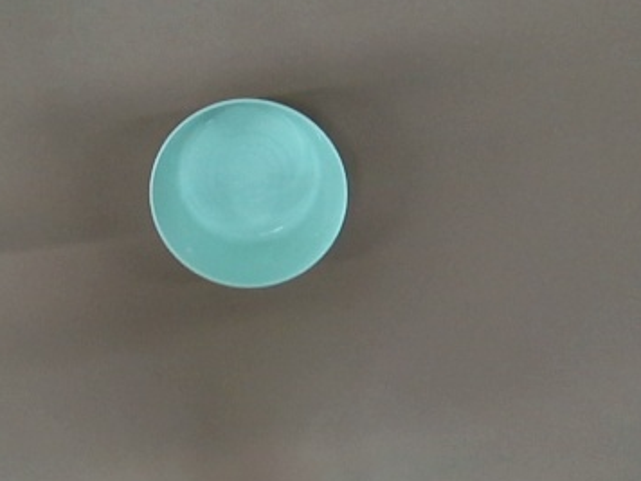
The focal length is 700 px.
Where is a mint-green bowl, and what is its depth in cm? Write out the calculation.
Pixel: (247, 181)
Endpoints: (150, 193), (346, 193)
Size in the image = 346 - 150 = 196 px
True size ≈ 12.3 cm
Depth = focal length × true size / size in the image = 700 × 12.3 / 196 = 43.9 cm
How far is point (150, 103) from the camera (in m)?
0.437
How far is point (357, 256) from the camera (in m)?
0.496
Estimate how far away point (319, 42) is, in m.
0.419
